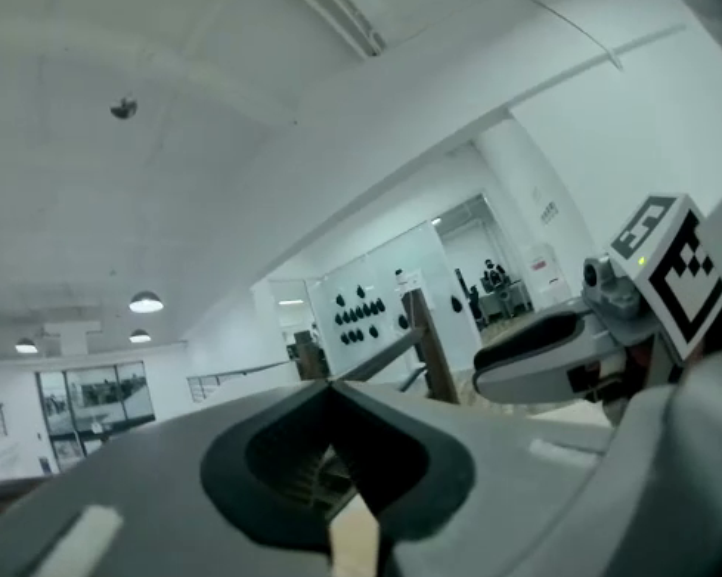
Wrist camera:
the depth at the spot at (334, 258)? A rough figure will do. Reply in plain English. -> The spot at (334, 258) sits about 4.3 m away.
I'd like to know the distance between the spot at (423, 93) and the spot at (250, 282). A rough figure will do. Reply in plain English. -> approx 2.9 m
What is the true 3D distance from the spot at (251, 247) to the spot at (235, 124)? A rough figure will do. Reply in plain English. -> About 1.5 m.
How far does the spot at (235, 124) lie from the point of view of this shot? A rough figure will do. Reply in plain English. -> Estimated at 1.9 m.
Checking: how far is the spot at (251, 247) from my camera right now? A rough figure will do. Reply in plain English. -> The spot at (251, 247) sits about 2.6 m away.
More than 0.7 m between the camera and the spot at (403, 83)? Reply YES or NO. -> YES.
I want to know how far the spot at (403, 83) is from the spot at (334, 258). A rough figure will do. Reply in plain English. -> Around 3.2 m.
